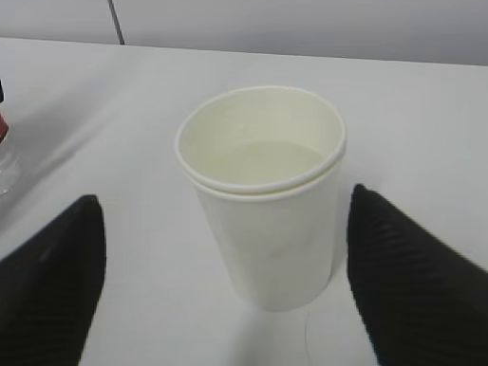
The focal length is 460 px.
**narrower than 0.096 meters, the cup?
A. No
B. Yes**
B.

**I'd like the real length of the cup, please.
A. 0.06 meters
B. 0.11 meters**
B.

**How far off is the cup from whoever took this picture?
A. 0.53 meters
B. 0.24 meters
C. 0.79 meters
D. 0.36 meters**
B.

